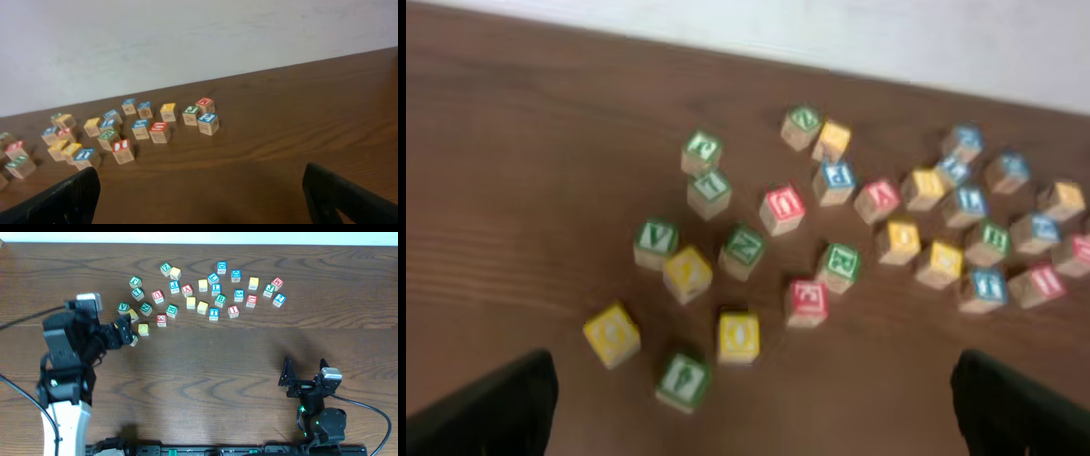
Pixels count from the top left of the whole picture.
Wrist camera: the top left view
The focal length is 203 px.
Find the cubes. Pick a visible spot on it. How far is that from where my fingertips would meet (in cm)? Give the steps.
Where the fingertips would meet: at (196, 184), depth ~ 9.5 cm
Cubes: at (140, 127), depth ~ 40.2 cm
Forward = object depth - fingertip depth = 40.2 - 9.5 = 30.7 cm
Right of the fingertips ~ -11.1 cm
Down from the fingertips ~ -0.2 cm
Total distance = sqrt(forward**2 + right**2 + down**2) = sqrt(30.7**2 + (-11.1)**2 + (-0.2)**2) = 32.6 cm
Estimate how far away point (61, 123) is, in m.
0.496
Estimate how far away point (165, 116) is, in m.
0.447
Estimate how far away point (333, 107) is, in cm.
38.8
